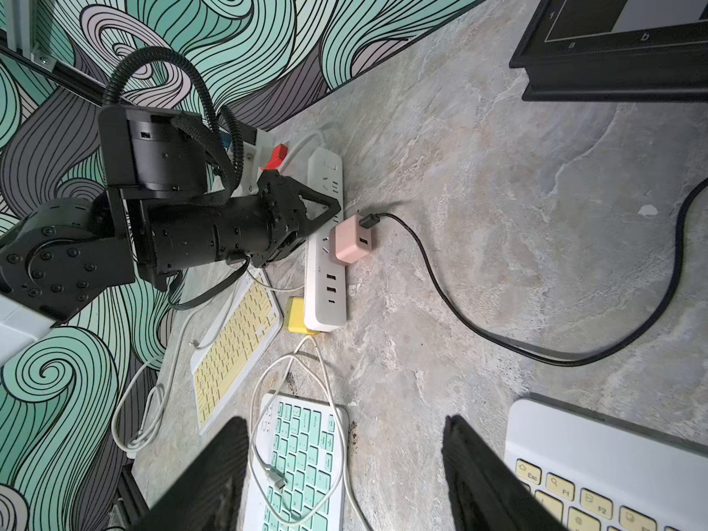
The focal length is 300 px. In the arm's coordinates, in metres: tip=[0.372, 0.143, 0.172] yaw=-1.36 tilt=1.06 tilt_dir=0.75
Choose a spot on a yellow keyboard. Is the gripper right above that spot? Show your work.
Yellow keyboard: at (602, 507)
Going straight down, the gripper lands at: (504, 411)
Gap right in the picture ≈ 0.044 m
Gap up in the picture ≈ -0.045 m
Picture right, in the arm's axes = (cos(yaw), sin(yaw)) = (cos(-1.36), sin(-1.36)) = (0.209, -0.978)
Picture up, in the arm's axes = (-sin(yaw), cos(yaw)) = (0.978, 0.209)
Move = gap right × picture right + gap up × picture up = 0.044 × (0.209, -0.978) + (-0.045) × (0.978, 0.209) = (-0.035, -0.052) m
Target = tip + move = (0.372, 0.143) + (-0.035, -0.052) = (0.337, 0.091) m
Distance to move = √((-0.035)² + (-0.052)²) = 0.063 m
Lined up (within 0.02 m)? 0.063 ≥ 0.02, so no
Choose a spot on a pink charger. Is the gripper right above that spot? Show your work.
Pink charger: at (352, 240)
Going straight down, the gripper lands at: (504, 411)
Gap right in the picture ≈ -0.117 m
Gap up in the picture ≈ 0.156 m
Picture right, in the arm's axes = (cos(yaw), sin(yaw)) = (cos(-1.36), sin(-1.36)) = (0.209, -0.978)
Picture up, in the arm's axes = (-sin(yaw), cos(yaw)) = (0.978, 0.209)
Move = gap right × picture right + gap up × picture up = -0.117 × (0.209, -0.978) + 0.156 × (0.978, 0.209) = (0.128, 0.147) m
Target = tip + move = (0.372, 0.143) + (0.128, 0.147) = (0.500, 0.290) m
Distance to move = √(0.128² + 0.147²) = 0.195 m
Lined up (within 0.02 m)? 0.195 ≥ 0.02, so no
